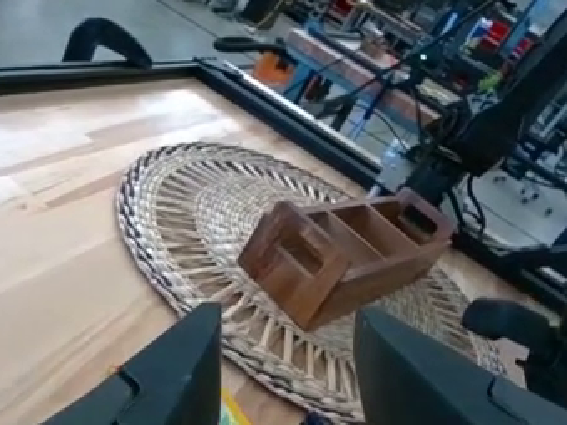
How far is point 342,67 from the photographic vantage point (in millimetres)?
1721

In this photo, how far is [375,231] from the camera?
0.515 metres

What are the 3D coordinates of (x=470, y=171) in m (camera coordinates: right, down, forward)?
(0.238, -0.052, 0.709)

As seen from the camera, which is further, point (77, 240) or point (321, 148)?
point (321, 148)

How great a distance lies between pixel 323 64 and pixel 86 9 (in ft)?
9.345

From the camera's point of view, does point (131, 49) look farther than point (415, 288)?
Yes

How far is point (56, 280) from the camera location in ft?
1.023

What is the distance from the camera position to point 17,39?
289.7 cm

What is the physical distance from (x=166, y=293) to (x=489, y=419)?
30.4cm

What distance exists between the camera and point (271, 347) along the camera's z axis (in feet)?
1.160

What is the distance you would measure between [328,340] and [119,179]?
0.216 meters

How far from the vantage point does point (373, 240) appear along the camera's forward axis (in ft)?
1.678

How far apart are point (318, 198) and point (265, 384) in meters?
0.326

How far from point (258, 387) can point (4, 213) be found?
197mm

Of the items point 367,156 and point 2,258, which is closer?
point 2,258

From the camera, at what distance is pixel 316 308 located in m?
0.382

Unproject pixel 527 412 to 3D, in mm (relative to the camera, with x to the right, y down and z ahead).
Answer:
(30, 24, 66)

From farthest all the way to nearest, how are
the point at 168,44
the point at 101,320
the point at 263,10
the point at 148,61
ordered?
the point at 263,10, the point at 168,44, the point at 148,61, the point at 101,320

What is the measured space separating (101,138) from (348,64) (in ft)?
4.395

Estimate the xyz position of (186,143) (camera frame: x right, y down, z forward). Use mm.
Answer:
(-105, -75, 584)

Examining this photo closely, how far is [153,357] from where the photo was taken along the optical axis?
7.8 centimetres

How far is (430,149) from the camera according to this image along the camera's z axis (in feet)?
2.341

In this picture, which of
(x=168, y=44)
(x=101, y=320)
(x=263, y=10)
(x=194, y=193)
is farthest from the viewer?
(x=263, y=10)
